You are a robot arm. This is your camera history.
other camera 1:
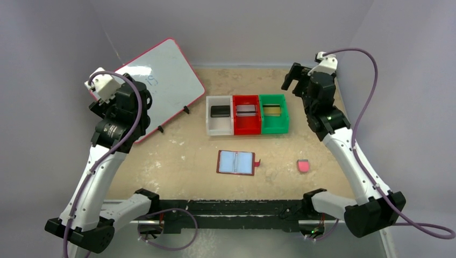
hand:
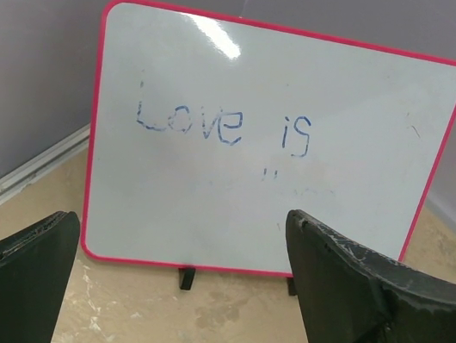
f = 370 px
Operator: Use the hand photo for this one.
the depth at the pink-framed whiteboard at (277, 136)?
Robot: 416 mm
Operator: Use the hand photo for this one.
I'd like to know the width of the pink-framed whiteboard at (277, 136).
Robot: 293 mm
